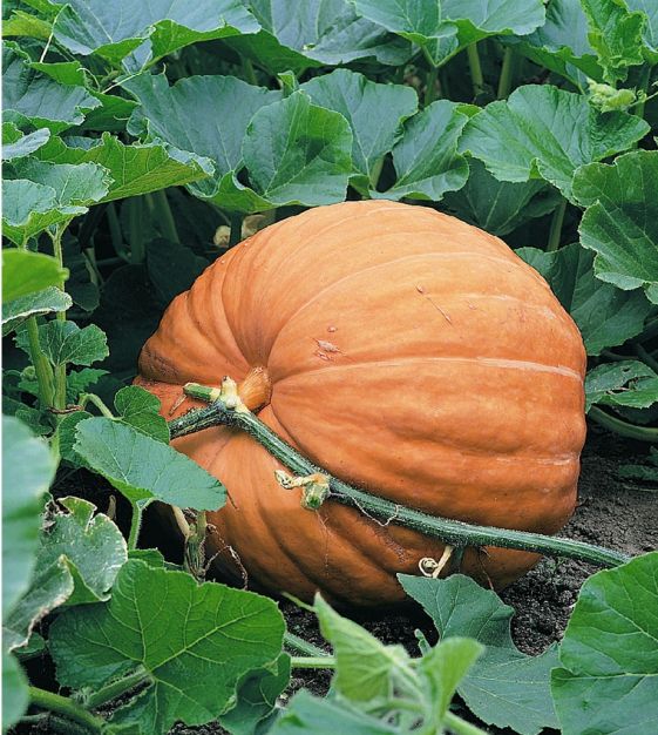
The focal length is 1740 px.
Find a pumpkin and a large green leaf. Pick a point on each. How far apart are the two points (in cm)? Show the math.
Pumpkin: pixel (377, 395), depth: about 217.2 cm
Large green leaf: pixel (169, 644), depth: about 183.5 cm
Gap across the image: about 34.3 cm
Depth gap = 217.2 - 183.5 = 33.7 cm
Straight-line distance = sqrt(gap across the image^2 + depth gap^2) = sqrt(34.3^2 + 33.7^2) = 48.1 cm
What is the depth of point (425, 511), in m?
2.196
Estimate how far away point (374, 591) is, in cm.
224.5
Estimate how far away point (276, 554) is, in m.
2.234
